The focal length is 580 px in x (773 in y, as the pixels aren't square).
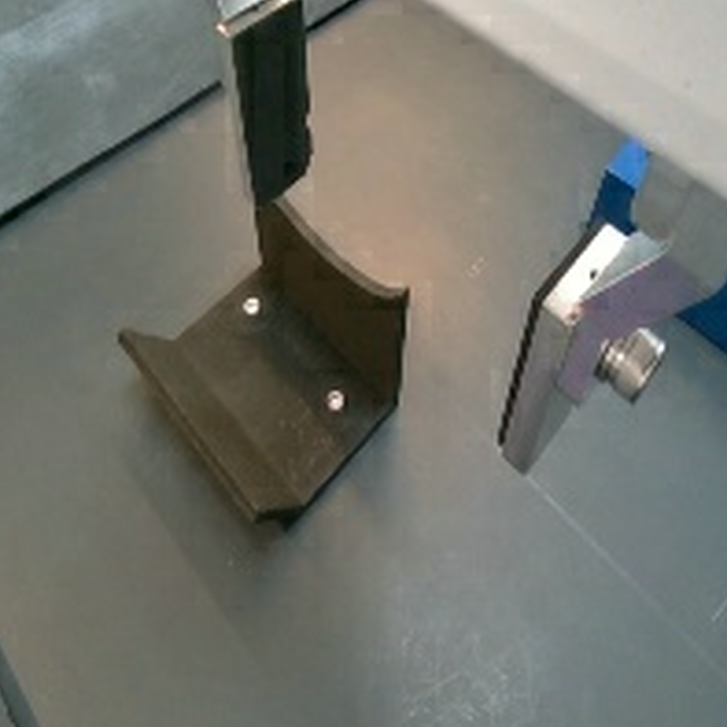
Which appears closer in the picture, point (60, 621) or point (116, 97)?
point (60, 621)

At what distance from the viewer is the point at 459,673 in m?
0.274

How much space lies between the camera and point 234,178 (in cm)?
43.6

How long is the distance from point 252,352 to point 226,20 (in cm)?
21.3

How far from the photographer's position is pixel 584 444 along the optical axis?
334mm

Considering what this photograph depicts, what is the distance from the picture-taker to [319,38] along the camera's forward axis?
1.721 ft

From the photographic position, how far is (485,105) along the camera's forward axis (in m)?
0.483

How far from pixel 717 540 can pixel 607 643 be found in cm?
8.2

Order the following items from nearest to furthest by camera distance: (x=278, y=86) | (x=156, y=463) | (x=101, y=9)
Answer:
(x=278, y=86), (x=156, y=463), (x=101, y=9)

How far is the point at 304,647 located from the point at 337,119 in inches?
12.48

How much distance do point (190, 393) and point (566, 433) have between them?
0.711ft

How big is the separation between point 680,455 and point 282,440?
0.757 feet

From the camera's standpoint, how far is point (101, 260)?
15.57 inches

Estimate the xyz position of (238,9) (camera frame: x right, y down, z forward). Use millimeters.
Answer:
(-32, -68, 151)

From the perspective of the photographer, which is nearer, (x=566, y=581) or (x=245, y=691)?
(x=245, y=691)

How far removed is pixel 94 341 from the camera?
36.3cm

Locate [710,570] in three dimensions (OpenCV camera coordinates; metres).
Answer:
(0.184, 0.082, 0.300)

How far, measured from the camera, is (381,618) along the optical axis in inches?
11.25

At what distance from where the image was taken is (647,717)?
26.6 cm

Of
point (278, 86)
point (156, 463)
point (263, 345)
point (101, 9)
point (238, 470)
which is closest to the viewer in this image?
point (278, 86)

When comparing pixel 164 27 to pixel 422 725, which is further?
pixel 164 27

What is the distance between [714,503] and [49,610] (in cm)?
35.8

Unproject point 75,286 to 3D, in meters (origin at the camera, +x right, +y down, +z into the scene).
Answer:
(-0.192, -0.039, 0.384)
